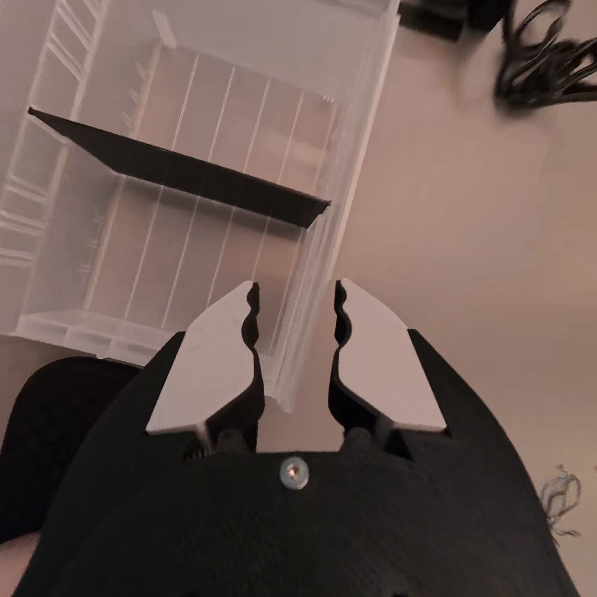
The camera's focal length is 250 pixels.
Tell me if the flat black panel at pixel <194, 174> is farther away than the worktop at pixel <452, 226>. Nope.
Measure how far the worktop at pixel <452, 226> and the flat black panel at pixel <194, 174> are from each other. 25 centimeters.
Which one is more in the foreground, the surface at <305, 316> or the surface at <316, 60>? The surface at <305, 316>.
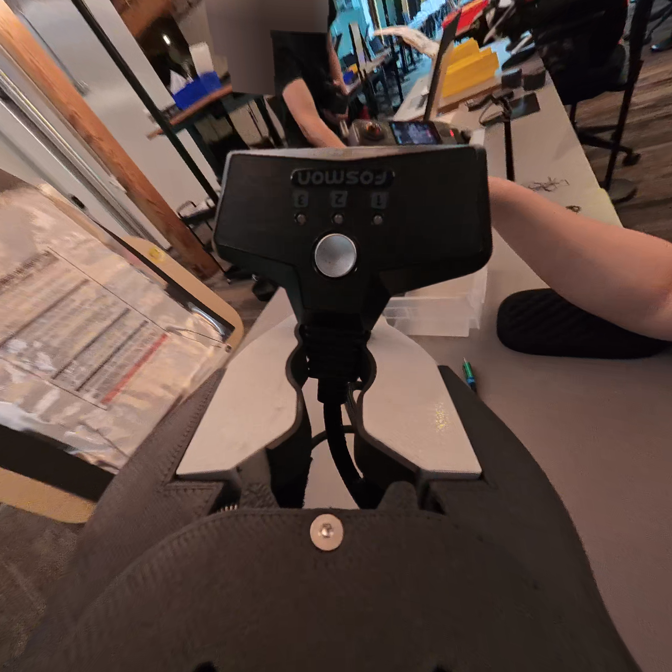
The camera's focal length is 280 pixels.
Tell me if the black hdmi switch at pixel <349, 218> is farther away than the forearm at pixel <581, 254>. Nope.
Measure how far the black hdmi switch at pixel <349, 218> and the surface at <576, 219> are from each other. 36 centimeters.
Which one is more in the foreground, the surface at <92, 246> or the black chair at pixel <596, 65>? The surface at <92, 246>.
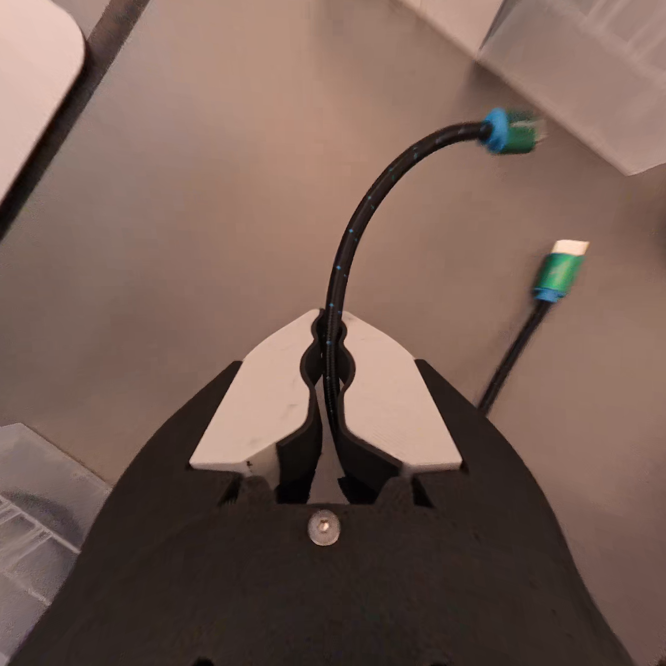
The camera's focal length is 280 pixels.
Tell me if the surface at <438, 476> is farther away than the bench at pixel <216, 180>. Nope.
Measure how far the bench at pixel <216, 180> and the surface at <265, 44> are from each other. 10 centimeters.
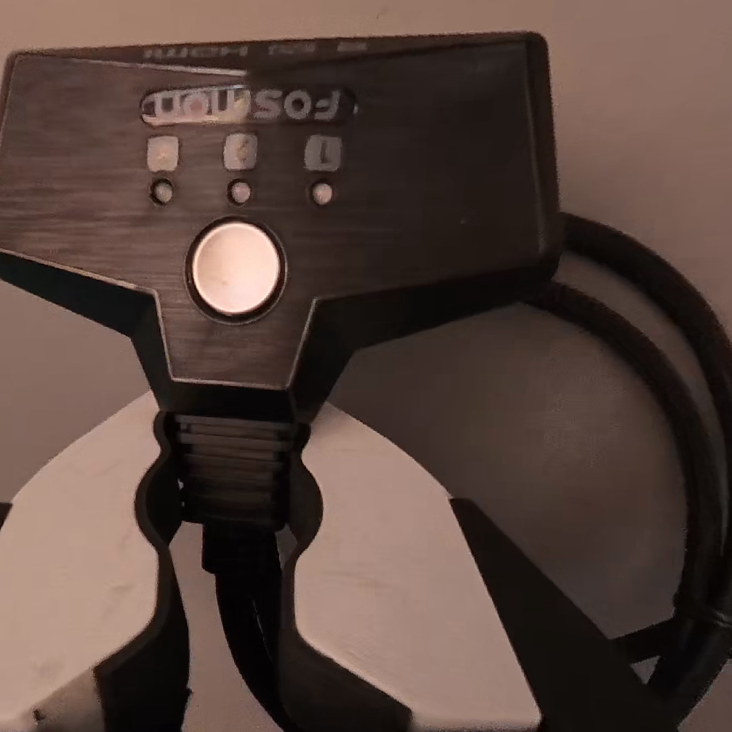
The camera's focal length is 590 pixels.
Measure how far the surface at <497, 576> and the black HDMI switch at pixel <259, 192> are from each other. 7 centimeters.
